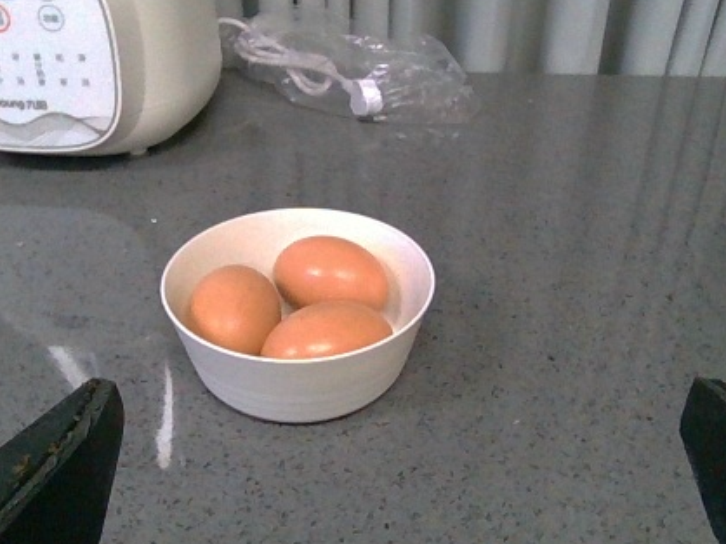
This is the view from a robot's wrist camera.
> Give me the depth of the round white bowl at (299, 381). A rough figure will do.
26cm.
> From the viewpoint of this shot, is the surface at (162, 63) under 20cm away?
No.
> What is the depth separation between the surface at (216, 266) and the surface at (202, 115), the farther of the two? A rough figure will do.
27cm.
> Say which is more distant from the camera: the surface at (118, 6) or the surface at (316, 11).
The surface at (316, 11).
